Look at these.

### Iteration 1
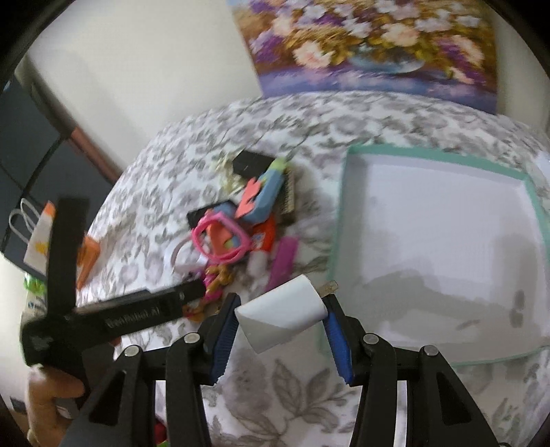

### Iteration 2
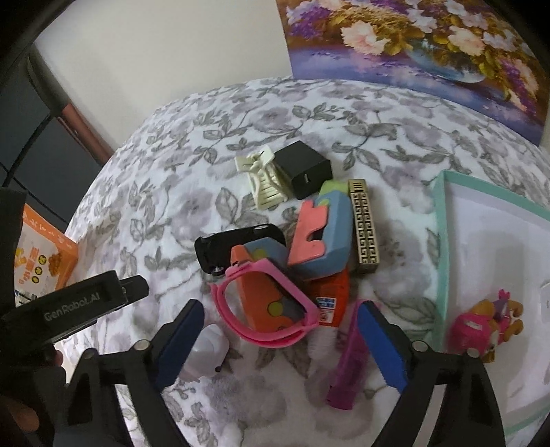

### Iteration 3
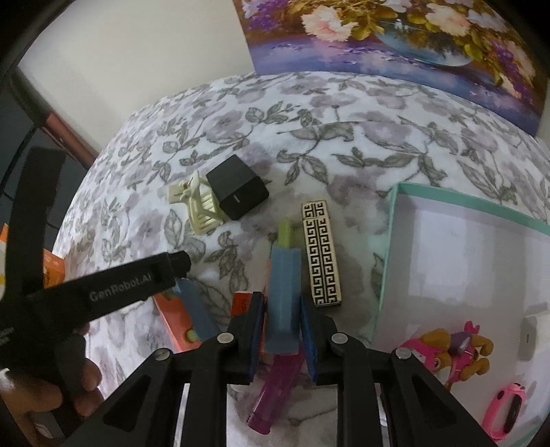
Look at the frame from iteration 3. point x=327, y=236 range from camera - 15 centimeters
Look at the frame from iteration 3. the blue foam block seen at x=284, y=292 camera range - 11 centimeters
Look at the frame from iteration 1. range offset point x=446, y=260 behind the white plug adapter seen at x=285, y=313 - 6 centimeters
